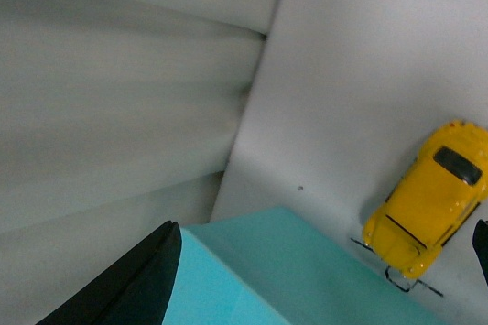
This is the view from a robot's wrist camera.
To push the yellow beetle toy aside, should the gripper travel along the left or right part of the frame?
right
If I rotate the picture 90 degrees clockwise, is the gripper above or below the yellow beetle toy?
above
